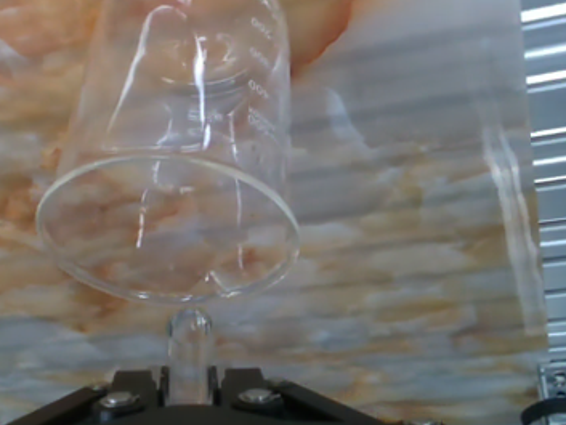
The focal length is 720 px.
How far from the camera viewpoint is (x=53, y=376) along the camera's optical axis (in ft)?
2.089

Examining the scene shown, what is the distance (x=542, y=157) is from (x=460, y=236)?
0.078 meters

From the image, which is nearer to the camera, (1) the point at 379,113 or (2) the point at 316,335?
(1) the point at 379,113

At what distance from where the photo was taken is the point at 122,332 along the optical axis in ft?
1.870

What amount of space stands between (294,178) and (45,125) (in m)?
0.142

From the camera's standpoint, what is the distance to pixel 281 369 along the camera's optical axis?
617 mm

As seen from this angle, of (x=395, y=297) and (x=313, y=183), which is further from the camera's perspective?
(x=395, y=297)

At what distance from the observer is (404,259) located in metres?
0.483

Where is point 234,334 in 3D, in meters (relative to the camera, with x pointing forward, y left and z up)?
(0.569, 0.038, -0.095)

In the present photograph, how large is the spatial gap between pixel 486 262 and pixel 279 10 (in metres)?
0.240

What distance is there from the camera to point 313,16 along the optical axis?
0.326 metres

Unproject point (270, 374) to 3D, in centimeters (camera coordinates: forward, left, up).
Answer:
(62.1, 1.1, -13.6)

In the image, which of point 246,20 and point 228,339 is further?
point 228,339

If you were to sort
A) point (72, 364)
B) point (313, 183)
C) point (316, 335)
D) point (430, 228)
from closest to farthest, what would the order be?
1. point (313, 183)
2. point (430, 228)
3. point (316, 335)
4. point (72, 364)

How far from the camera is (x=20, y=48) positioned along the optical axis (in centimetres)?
33.8

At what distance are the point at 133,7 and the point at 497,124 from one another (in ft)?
0.634

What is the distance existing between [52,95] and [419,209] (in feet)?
0.725

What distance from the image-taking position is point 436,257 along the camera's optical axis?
48.1 centimetres

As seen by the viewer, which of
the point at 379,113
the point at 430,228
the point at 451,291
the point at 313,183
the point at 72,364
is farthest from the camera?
the point at 72,364

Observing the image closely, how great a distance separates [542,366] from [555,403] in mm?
28

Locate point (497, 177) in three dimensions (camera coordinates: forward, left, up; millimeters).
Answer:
(417, -118, 20)

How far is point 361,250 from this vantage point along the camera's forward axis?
1.562 feet

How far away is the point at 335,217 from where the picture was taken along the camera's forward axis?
1.463 ft
